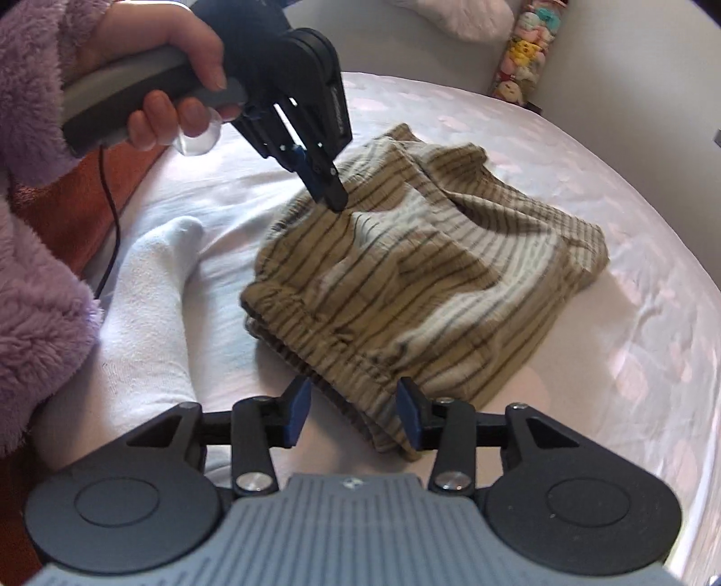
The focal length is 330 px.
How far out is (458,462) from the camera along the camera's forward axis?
0.063 metres

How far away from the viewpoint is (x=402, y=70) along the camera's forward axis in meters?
1.473

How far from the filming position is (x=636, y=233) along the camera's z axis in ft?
1.647

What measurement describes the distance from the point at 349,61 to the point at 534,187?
1.376 m

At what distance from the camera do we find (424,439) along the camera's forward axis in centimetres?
8.5

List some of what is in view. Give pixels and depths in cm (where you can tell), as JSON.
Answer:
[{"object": "dotted bedsheet", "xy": [631, 383], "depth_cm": 24.4}, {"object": "white sock", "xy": [149, 315]}, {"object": "striped shorts", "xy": [418, 288]}]

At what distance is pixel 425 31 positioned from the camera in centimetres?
130.4

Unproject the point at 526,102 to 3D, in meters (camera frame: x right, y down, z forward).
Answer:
(1.119, -1.328, 1.701)

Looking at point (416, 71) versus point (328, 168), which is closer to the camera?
point (328, 168)

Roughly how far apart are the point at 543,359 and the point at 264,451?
246 millimetres

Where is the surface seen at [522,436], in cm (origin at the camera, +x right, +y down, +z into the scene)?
(4.0, 3.1, 6.9)

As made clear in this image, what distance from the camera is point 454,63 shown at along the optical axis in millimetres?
1532

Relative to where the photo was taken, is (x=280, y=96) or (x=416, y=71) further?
(x=416, y=71)

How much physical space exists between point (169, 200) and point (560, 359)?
1.245ft

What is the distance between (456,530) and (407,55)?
1938 millimetres

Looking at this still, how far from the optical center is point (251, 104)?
0.180 meters

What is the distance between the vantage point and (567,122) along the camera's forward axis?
1.520 meters

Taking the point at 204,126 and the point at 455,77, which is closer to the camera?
the point at 204,126
